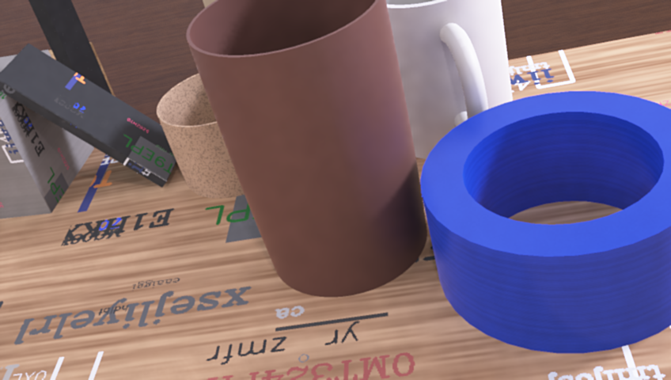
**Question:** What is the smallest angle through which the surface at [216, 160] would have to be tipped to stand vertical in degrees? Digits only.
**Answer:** 1

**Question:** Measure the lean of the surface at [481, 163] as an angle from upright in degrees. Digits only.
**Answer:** 0

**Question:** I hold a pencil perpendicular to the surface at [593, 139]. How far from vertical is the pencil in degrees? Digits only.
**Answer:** 90

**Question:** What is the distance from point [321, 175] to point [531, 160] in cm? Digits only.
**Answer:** 10.3

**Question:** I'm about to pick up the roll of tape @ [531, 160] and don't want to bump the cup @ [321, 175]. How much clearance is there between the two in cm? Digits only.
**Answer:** 0.7

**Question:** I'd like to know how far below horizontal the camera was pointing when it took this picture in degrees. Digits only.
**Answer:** 34

